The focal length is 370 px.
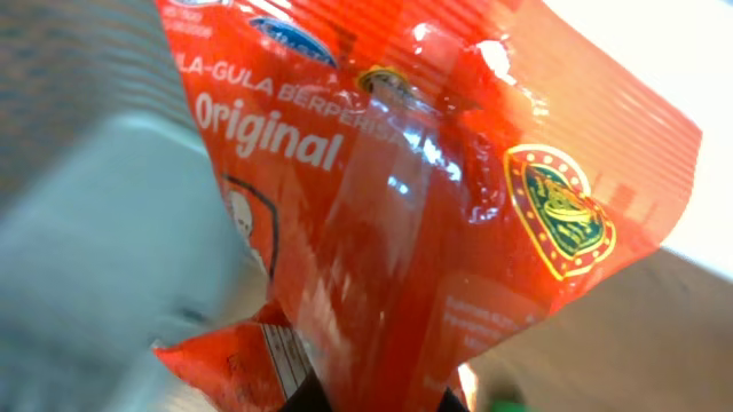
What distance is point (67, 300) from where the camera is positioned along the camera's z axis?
15.31 inches

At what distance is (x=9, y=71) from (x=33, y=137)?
0.074 m

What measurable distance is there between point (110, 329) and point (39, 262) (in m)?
0.105

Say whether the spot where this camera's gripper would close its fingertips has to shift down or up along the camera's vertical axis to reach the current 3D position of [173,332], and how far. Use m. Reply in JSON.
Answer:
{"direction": "down", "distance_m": 0.104}

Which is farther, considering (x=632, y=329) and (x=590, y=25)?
(x=632, y=329)

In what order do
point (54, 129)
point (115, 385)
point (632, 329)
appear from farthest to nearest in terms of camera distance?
1. point (632, 329)
2. point (54, 129)
3. point (115, 385)

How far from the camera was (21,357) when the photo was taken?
360 mm

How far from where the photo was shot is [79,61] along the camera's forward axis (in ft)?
1.297

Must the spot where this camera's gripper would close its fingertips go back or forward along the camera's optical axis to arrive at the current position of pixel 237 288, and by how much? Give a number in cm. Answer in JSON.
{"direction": "forward", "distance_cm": 35.6}

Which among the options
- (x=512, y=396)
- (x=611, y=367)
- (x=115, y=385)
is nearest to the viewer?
(x=115, y=385)

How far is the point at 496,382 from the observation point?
532mm

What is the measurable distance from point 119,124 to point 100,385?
30.8cm

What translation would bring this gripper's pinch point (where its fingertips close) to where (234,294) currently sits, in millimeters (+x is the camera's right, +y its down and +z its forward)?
(-162, 72, 351)

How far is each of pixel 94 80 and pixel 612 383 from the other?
0.846 meters

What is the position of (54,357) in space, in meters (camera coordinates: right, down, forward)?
(-0.314, 0.150, 0.367)

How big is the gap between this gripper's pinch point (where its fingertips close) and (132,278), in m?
0.417

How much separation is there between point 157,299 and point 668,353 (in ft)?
2.709

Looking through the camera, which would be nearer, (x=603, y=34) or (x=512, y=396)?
(x=603, y=34)

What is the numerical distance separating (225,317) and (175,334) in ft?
0.174

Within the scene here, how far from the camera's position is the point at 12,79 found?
0.342 meters

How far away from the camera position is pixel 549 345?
0.585 meters

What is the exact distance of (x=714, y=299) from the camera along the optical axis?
0.757 m

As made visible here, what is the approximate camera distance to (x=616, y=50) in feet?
1.588

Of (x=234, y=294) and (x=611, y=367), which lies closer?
(x=234, y=294)

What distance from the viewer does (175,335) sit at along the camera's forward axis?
15.82 inches

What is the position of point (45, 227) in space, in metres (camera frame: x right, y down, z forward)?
(-0.357, 0.022, 0.405)

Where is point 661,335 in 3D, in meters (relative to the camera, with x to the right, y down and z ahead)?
(0.532, 0.236, 0.670)
